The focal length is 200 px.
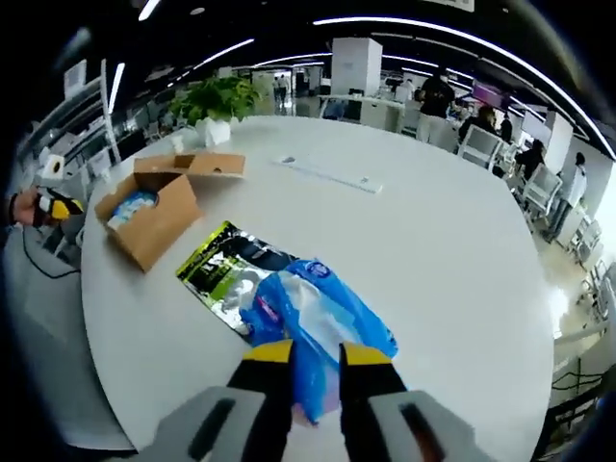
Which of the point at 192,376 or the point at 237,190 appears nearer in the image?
the point at 192,376

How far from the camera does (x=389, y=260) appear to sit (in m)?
0.26

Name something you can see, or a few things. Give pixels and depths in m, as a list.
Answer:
- green foil pouch (220,269): 0.244 m
- soft blue plastic pack (322,322): 0.126 m

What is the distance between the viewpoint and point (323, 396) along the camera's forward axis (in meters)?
0.11

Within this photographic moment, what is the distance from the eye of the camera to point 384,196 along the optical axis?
37.6 cm

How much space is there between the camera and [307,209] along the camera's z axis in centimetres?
34.0

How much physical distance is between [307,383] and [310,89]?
251.08 inches

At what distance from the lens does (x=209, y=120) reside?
0.59 meters

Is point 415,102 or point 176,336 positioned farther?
point 415,102

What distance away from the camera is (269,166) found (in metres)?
0.47

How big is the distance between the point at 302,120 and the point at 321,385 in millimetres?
1107

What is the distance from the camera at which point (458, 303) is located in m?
0.21

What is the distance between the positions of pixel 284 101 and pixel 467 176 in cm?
555.3

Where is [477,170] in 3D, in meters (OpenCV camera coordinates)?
(0.641, -0.307, 0.578)

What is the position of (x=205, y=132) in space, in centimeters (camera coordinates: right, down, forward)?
(-44.3, -45.9, 62.2)

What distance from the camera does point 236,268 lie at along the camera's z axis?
246 mm

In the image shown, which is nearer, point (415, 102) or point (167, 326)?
point (167, 326)

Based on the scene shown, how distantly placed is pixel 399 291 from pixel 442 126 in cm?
268.6
